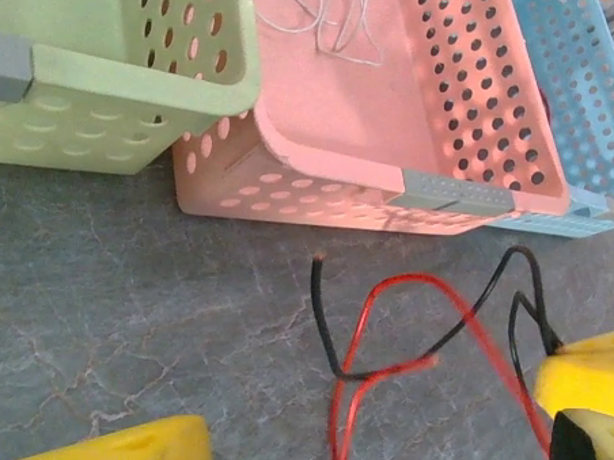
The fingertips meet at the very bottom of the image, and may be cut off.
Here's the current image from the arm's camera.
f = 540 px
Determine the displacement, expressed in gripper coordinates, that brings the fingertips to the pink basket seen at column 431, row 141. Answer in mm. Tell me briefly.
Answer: You'd move 35 mm right, 28 mm down and 300 mm forward.
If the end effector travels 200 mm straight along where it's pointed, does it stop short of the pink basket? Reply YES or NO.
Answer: YES.
